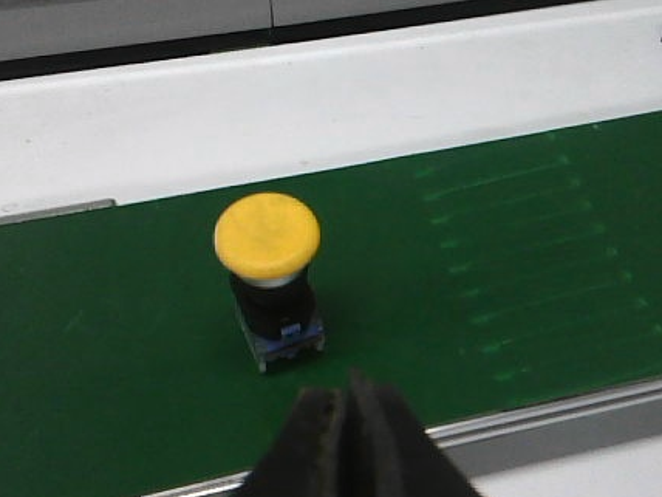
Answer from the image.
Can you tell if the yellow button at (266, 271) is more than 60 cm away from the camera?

No

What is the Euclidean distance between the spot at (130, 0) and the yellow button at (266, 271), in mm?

About 317 mm.

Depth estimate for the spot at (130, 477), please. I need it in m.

Looks like 0.295 m.

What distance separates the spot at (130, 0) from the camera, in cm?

Looks like 50.7 cm.

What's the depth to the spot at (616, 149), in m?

Approximately 0.395 m.

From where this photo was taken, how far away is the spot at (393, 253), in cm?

About 35.8 cm from the camera.

